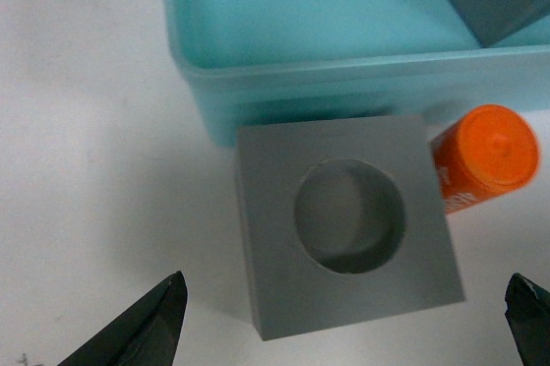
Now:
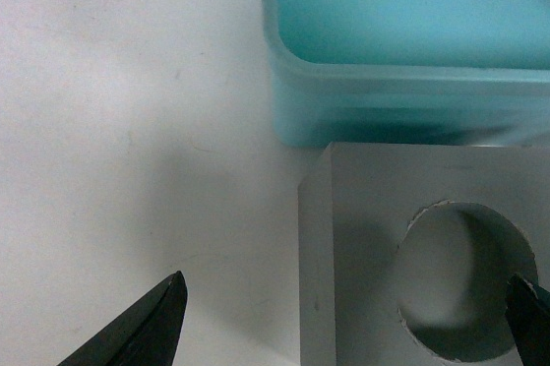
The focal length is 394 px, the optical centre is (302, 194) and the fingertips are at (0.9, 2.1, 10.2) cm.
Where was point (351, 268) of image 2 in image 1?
[260, 217]
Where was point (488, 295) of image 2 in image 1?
[377, 229]
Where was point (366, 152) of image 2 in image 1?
[264, 132]
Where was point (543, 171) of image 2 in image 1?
[401, 131]
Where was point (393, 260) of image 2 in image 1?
[291, 207]
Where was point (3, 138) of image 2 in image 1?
out of view
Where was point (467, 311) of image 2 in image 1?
[362, 242]
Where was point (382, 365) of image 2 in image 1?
[291, 282]
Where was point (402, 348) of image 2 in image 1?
[305, 268]
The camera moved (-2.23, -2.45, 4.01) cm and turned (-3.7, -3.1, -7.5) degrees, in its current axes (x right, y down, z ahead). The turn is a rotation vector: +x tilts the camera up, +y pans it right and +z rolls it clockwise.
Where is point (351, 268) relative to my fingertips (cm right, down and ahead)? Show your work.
Match in image 1: (260, 217)
Lens distortion: small
With the camera's turn undone = (260, 217) rotated by (3.7, 3.1, 7.5) degrees = (280, 187)
Shift in y = 187 - 268 = -81 px
Pixels from centre = 187 - 194 = -7 px
Depth = (focal length * move down - pixels from centre * move ahead) / shift = (394 * (-2.45) - (-7) * 4.01) / (-81) = (-965.3 - (-28.07)) / (-81) = -937.23 / (-81) = 11.6 cm
Right of the camera = (x - centre x) * depth / focal length = (351 - 302) * 11.6 / 394 = 1.4 cm
Down from the camera = (y - centre y) * depth / focal length = (268 - 194) * 11.6 / 394 = 2.2 cm
From the fingertips = (right, down, depth) - fingertips = (1.4, 2.2, 11.6) - (0.9, 2.1, 10.2) = (0.5, 0.1, 1.4) cm
If I closed now, would that point be between the fingertips? maybe
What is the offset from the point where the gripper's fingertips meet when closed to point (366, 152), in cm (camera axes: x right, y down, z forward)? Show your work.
Match in image 1: (264, 132)
Lens distortion: small
With the camera's turn undone = (264, 132) rotated by (3.7, 3.1, 7.5) degrees = (295, 103)
Shift in x = 295 - 366 = -71 px
Pixels from centre = 295 - 302 = -7 px
Depth = (focal length * move right - pixels from centre * move ahead) / shift = (394 * (-2.23) - (-7) * 4.01) / (-71) = (-878.62 - (-28.07)) / (-71) = -850.55 / (-71) = 12.0 cm
Right of the camera = (x - centre x) * depth / focal length = (366 - 302) * 12.0 / 394 = 1.9 cm
Down from the camera = (y - centre y) * depth / focal length = (152 - 194) * 12.0 / 394 = -1.3 cm
From the fingertips = (right, down, depth) - fingertips = (1.9, -1.3, 12.0) - (0.9, 2.1, 10.2) = (1.0, -3.4, 1.8) cm
If I closed now, would that point be between the fingertips? no
